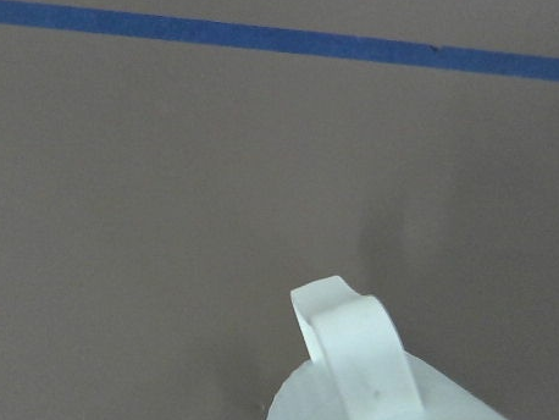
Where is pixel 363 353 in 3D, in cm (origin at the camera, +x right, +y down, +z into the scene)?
(2.2, 3.8, 15.2)

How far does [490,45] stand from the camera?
0.254 metres

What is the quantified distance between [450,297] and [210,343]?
0.107 meters

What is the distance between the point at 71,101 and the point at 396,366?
0.169m

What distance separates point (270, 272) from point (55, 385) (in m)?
0.105

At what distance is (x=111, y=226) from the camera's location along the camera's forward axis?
23.8 cm

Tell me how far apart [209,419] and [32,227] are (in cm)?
11.2

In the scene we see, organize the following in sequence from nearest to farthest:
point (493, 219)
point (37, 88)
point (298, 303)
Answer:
1. point (298, 303)
2. point (37, 88)
3. point (493, 219)

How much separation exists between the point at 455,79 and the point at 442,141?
2.7 centimetres

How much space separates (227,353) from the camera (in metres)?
0.243

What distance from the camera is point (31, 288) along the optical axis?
23.5 cm

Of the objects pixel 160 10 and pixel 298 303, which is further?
pixel 160 10

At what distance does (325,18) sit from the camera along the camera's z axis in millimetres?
247

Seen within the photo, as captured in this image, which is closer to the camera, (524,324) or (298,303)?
(298,303)

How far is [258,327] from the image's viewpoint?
244mm

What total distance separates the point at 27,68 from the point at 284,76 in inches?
4.25

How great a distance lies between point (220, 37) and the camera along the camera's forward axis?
24.2 centimetres

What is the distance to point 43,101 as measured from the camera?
235 millimetres

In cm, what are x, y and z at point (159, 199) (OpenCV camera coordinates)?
(-5.1, -0.4, 24.0)

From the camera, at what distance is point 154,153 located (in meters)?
0.240

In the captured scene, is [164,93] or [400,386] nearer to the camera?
[400,386]

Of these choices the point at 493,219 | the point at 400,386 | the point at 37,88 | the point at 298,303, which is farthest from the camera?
the point at 493,219

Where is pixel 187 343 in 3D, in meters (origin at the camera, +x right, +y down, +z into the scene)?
(-0.040, 0.058, 0.241)
